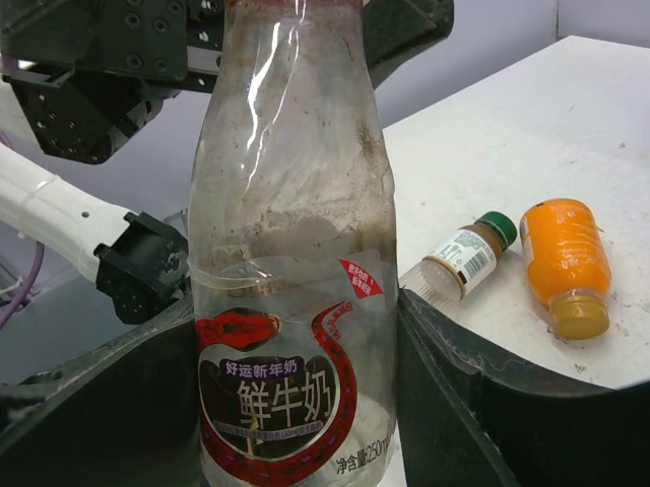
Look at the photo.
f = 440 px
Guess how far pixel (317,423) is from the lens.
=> 9.3 cm
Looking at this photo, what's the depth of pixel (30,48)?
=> 13.8 cm
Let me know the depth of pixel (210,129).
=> 10.0 cm
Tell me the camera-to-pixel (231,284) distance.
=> 9.3 cm
